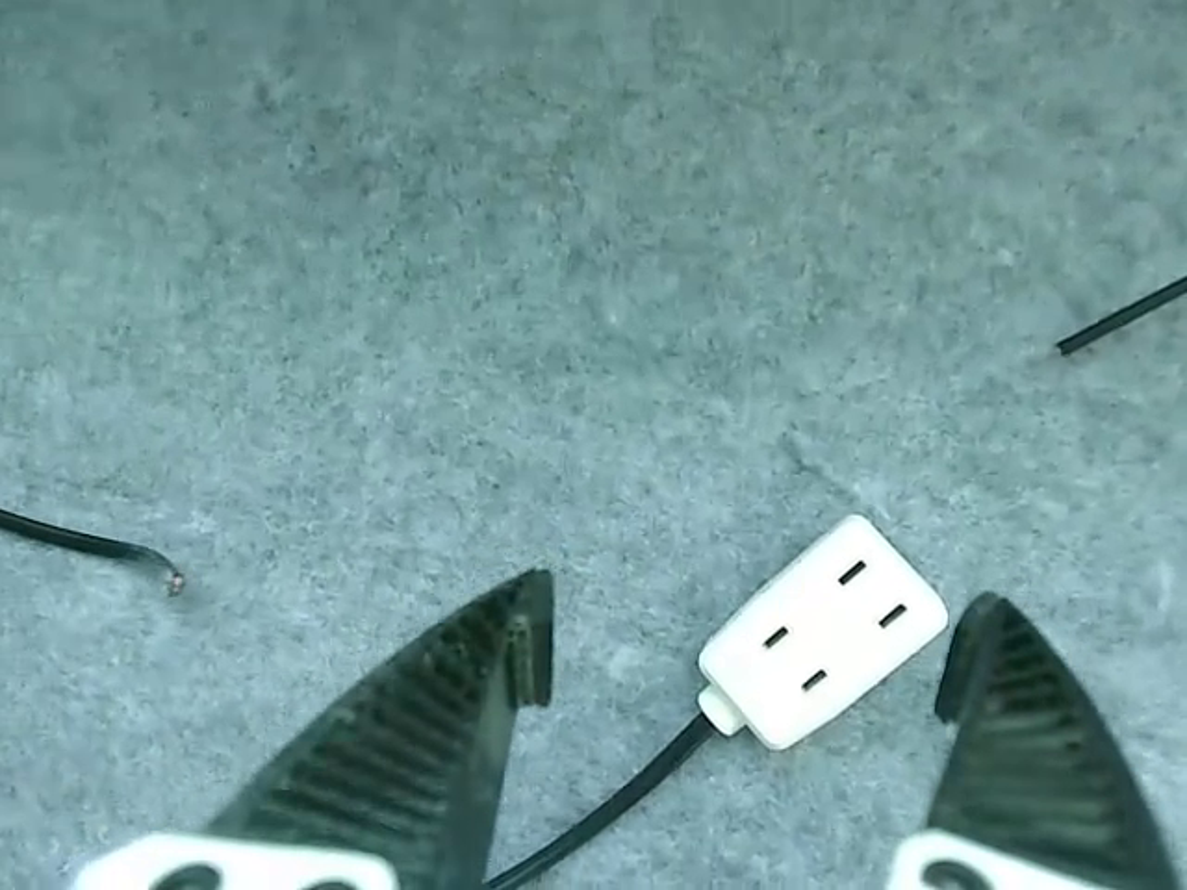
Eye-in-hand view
estimated depth of the socket: 18.3 cm
the socket major axis length: 5.9 cm
the socket - width: 3.1 cm
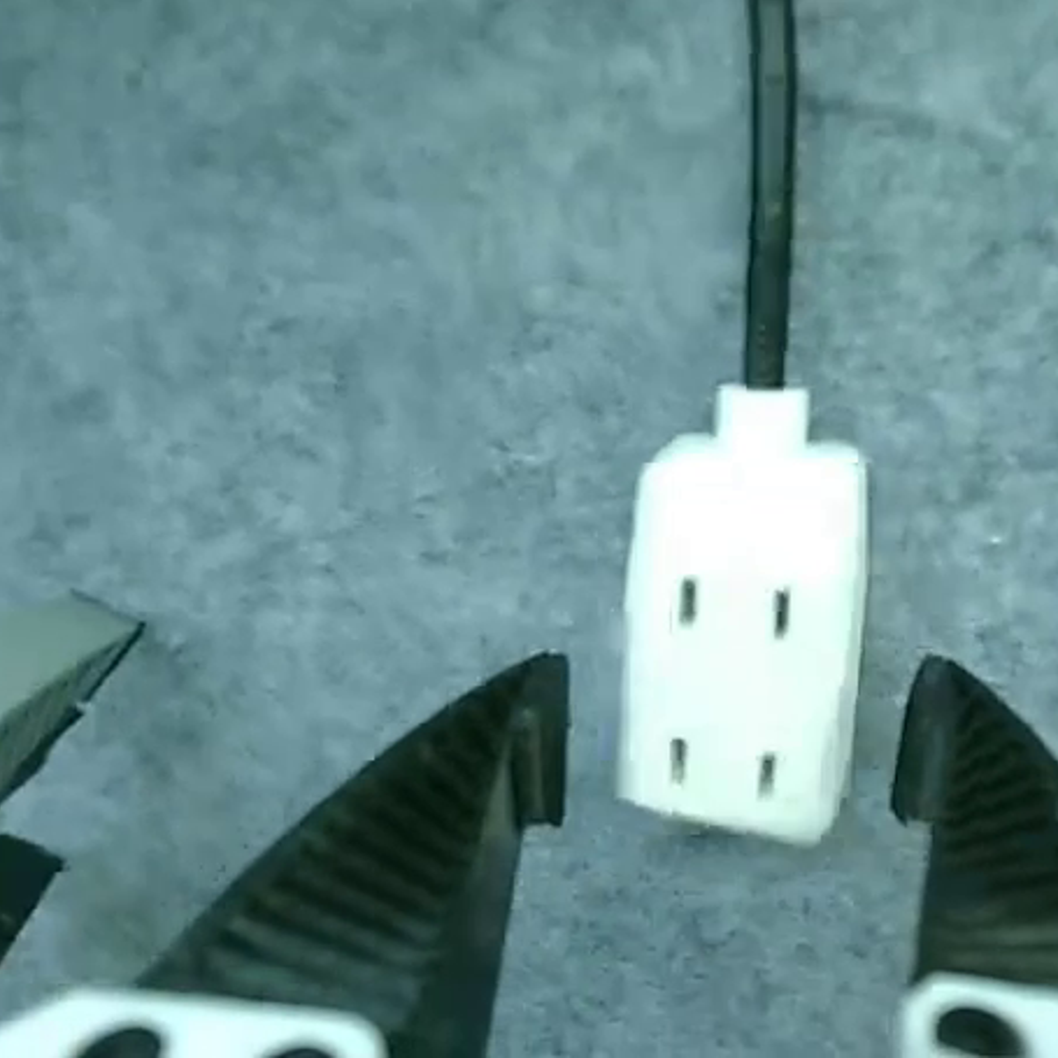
estimated depth of the white rectangular plastic outlet block: 13.2 cm
the white rectangular plastic outlet block major axis length: 5.8 cm
the white rectangular plastic outlet block - width: 3.1 cm
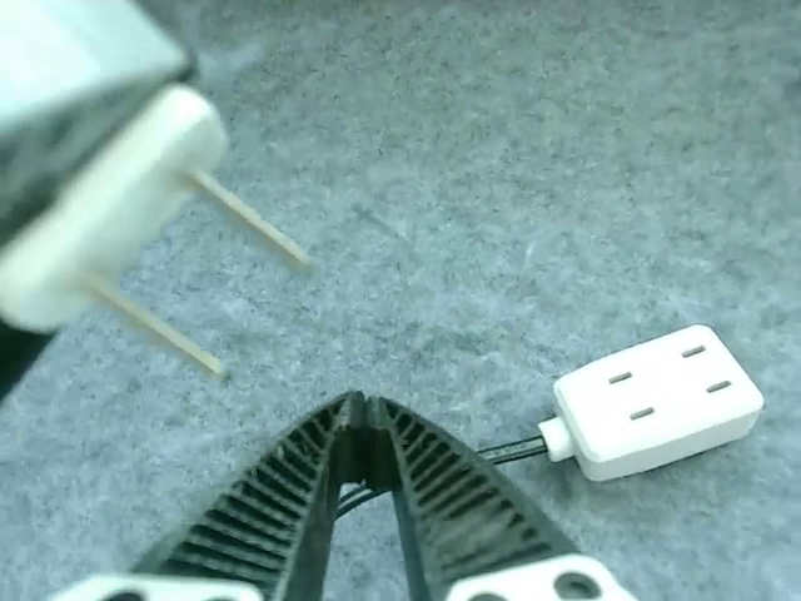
estimated depth of the white outlet socket: 15.3 cm
the white outlet socket major axis length: 5.6 cm
the white outlet socket - width: 3.3 cm
